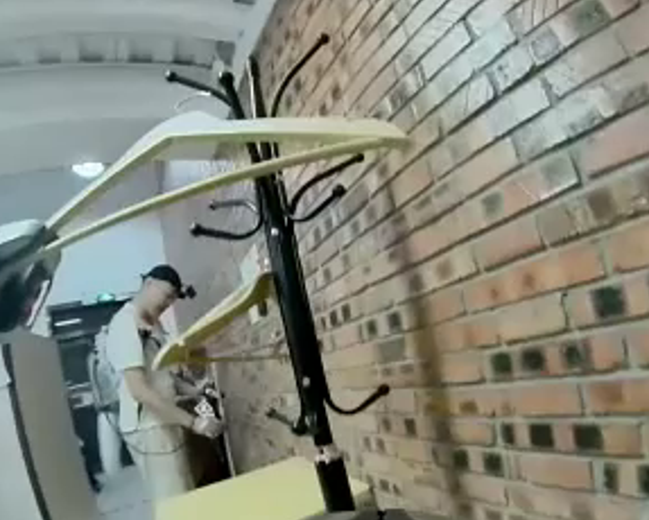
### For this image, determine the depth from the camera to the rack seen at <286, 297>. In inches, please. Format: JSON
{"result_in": 22.1}

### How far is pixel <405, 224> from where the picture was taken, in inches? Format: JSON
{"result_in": 27.0}

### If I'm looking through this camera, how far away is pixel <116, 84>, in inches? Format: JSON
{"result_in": 70.1}

